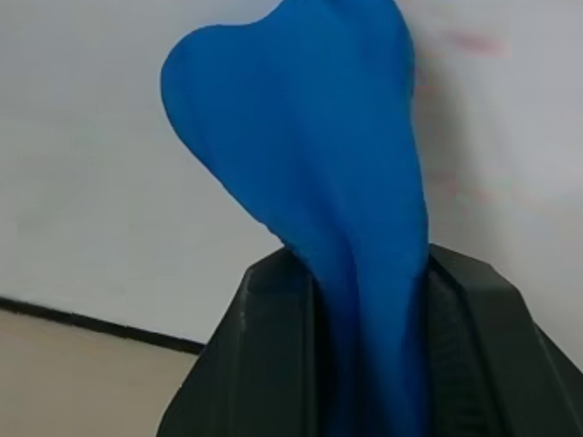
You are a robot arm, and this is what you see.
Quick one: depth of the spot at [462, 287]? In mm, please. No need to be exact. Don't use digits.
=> Seventy-seven millimetres
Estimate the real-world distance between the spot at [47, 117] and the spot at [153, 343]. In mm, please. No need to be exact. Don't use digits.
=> Sixty-four millimetres
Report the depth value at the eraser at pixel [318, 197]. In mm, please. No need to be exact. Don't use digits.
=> Eighty-eight millimetres
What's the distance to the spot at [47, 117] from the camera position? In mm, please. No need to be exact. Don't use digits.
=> One hundred eighteen millimetres
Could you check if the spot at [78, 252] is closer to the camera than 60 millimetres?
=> Nope
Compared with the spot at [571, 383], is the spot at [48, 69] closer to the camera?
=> Nope
